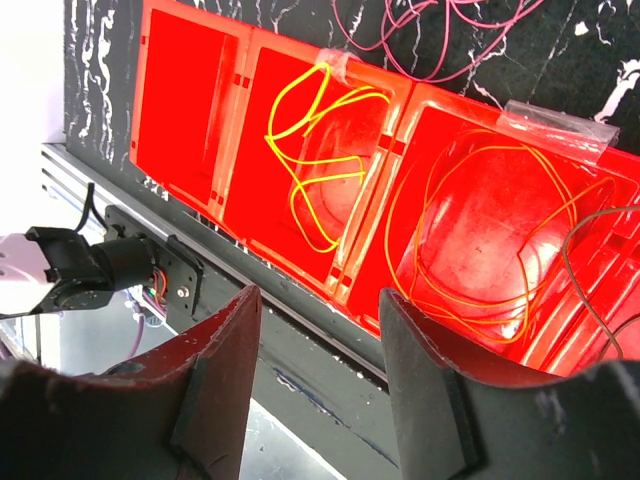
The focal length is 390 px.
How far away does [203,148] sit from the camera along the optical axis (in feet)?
1.348

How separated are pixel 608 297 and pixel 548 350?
3.7 cm

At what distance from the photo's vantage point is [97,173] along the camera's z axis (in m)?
0.558

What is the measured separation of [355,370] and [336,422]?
0.214 ft

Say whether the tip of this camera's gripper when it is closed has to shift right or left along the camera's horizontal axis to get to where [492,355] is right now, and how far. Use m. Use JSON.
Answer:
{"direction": "right", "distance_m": 0.038}

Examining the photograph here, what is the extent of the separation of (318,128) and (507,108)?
17.7cm

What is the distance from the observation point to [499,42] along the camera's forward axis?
24.5 centimetres

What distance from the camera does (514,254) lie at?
0.864ft

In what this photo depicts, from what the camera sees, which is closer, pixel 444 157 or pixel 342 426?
pixel 444 157

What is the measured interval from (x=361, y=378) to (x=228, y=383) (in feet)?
0.929

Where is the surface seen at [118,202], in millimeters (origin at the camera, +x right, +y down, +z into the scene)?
(-278, -57, 527)

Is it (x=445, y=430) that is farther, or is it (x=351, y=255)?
(x=351, y=255)

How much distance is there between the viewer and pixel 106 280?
432 millimetres

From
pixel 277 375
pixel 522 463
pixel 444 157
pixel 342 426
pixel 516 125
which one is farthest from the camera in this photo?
pixel 277 375

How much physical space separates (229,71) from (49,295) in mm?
278

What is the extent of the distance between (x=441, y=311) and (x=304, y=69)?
0.209 meters

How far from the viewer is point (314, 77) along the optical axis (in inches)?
11.87

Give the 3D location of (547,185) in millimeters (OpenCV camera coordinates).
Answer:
(141, -37, 244)

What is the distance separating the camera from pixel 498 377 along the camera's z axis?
0.066 metres

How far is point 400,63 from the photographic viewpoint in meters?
0.282

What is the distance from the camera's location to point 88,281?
408 millimetres

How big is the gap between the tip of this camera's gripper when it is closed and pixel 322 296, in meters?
0.171

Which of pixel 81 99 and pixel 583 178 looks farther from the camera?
pixel 81 99

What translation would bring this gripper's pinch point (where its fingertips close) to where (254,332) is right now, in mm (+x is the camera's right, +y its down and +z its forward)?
(-22, 10, -18)

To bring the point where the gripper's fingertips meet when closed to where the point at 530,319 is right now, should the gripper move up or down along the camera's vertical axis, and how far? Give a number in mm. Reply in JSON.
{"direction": "down", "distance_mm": 25}

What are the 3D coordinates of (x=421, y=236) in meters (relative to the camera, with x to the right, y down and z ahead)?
(0.074, -0.006, 0.296)

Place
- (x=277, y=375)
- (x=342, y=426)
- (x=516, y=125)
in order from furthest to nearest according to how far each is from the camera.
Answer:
1. (x=277, y=375)
2. (x=342, y=426)
3. (x=516, y=125)
